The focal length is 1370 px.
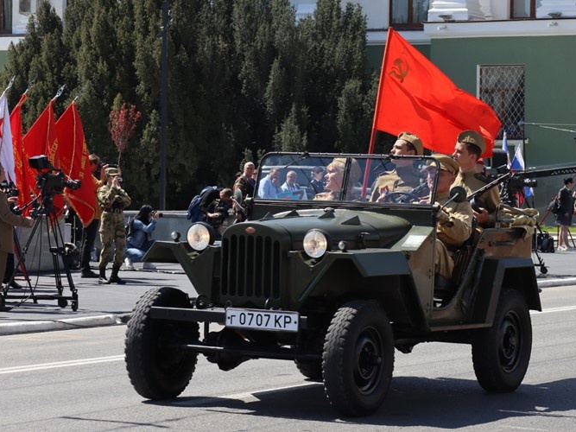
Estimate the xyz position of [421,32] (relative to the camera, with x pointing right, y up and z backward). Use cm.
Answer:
(428, 587, -4364)

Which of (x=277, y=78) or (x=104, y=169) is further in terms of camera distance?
(x=277, y=78)

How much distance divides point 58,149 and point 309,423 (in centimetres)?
1472

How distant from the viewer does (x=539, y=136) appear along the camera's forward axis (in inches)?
1651

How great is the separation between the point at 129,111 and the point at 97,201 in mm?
13714

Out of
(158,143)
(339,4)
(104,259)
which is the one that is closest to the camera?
(104,259)

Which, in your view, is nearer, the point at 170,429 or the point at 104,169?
the point at 170,429

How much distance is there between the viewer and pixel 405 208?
1031 cm

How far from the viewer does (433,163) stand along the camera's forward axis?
10.5 metres

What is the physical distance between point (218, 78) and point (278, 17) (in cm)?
357

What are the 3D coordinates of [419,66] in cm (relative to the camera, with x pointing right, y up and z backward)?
(155, 177, -1614)

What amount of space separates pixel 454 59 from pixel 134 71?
1103 cm

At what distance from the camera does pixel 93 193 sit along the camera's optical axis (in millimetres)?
21744

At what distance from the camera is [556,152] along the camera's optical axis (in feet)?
137

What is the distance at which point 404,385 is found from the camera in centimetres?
1096

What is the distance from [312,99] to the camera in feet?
130

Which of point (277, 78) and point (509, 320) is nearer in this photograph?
point (509, 320)

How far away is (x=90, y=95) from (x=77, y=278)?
1461cm

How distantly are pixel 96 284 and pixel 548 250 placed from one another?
1346 cm

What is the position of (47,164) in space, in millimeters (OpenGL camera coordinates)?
(-2859, 612, -16347)

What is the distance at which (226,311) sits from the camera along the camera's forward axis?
932cm

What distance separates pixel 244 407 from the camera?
9712 mm

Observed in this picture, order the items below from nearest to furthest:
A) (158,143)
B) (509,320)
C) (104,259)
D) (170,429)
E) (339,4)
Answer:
(170,429), (509,320), (104,259), (158,143), (339,4)
